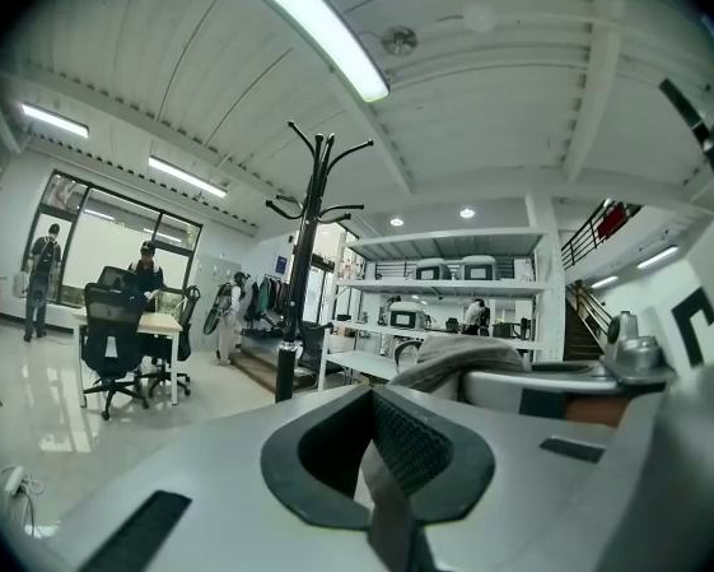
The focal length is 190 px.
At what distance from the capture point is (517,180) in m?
1.59

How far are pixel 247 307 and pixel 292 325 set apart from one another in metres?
4.20

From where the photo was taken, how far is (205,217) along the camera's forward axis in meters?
3.25

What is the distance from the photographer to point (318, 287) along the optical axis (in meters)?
5.62

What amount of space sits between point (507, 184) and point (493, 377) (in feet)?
8.28

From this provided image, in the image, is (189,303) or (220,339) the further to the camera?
(220,339)

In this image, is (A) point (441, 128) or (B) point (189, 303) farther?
(B) point (189, 303)

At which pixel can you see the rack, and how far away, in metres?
[299,263], 0.526 metres

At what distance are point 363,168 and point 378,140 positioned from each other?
2.087 feet

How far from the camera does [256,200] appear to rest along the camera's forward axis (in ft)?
10.08

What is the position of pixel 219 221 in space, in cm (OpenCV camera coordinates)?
(-285.7, -136.6, 345.2)

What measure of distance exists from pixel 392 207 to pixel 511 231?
5.201 feet

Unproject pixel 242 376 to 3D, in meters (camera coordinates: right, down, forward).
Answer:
(-1.663, 1.286, 2.388)

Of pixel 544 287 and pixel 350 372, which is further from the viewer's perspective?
pixel 350 372

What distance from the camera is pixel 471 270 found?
1.35m

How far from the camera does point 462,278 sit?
4.545 feet

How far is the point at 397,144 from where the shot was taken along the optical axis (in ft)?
5.63

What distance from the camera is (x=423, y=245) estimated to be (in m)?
1.72
